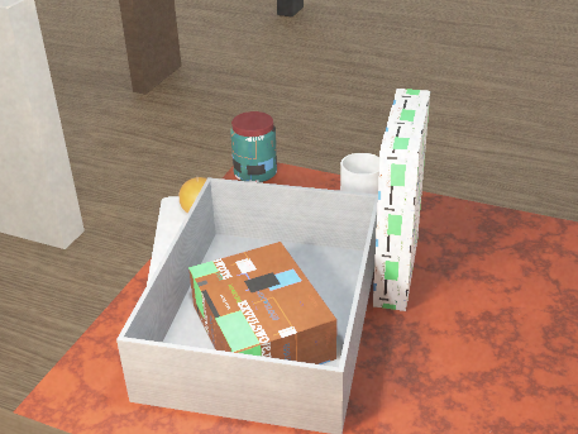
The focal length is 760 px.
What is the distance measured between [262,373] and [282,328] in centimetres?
9.8

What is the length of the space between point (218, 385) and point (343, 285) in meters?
0.326

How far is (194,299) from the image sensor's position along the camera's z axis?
1.204 meters

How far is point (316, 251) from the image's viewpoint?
133.4 cm

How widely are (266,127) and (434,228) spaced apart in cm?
37.3

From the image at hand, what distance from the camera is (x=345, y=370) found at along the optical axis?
98.2 cm

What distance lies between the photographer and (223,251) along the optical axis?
52.79 inches

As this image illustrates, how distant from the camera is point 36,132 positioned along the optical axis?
2.230 meters

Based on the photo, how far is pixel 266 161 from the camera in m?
1.495

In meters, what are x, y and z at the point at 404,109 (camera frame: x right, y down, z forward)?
(0.174, -0.162, 1.139)

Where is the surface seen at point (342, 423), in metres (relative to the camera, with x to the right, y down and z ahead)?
(0.070, 0.270, 1.005)

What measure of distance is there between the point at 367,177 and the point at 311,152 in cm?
157.6

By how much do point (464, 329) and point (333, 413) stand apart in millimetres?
289

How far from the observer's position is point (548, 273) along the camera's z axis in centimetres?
127.4

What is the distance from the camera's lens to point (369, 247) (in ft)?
3.817

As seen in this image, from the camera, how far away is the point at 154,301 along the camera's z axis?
111.0 cm

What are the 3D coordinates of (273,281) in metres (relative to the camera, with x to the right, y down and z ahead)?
(-0.023, 0.097, 1.146)
